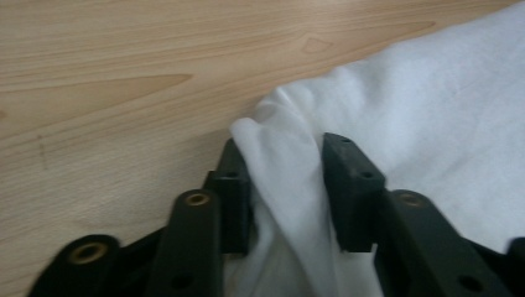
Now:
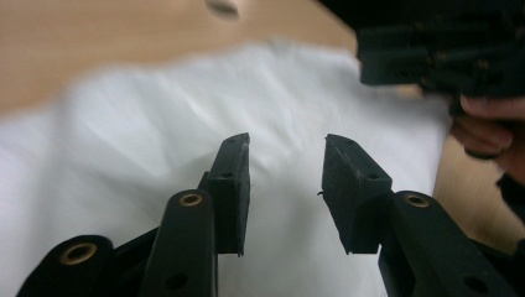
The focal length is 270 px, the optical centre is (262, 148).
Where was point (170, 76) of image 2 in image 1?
[455, 47]
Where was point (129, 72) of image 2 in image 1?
[408, 39]
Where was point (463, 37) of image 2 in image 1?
out of view
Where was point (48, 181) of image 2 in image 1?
hidden
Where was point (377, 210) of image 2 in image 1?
on the gripper
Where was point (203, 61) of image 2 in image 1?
[484, 25]
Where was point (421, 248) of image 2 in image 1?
on the gripper
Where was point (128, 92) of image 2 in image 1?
[417, 70]
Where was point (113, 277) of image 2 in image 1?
on the gripper
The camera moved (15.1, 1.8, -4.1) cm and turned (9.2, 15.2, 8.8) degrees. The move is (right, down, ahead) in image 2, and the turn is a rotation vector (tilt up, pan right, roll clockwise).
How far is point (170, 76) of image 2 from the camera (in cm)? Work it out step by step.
In image 1: (455, 47)
Lens distortion: small
With the camera's turn undone = (455, 47) rotated by (-9.2, -15.2, -8.8) degrees = (345, 85)
Shift in x = 345 - 170 = 175 px
Pixels from centre = 345 - 262 = 83 px
Depth = (focal length × move right - pixels from centre × move ahead) / shift = (270 × 15.1 - 83 × (-4.1)) / 175 = (4077 - (-340.3)) / 175 = 4417.3 / 175 = 25.2 cm
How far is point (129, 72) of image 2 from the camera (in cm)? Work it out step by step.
In image 1: (408, 39)
Lens distortion: small
With the camera's turn undone = (408, 39) rotated by (-9.2, -15.2, -8.8) degrees = (308, 81)
Shift in x = 308 - 129 = 179 px
Pixels from centre = 308 - 262 = 46 px
Depth = (focal length × move right - pixels from centre × move ahead) / shift = (270 × 15.1 - 46 × (-4.1)) / 179 = (4077 - (-188.6)) / 179 = 4265.6 / 179 = 23.8 cm
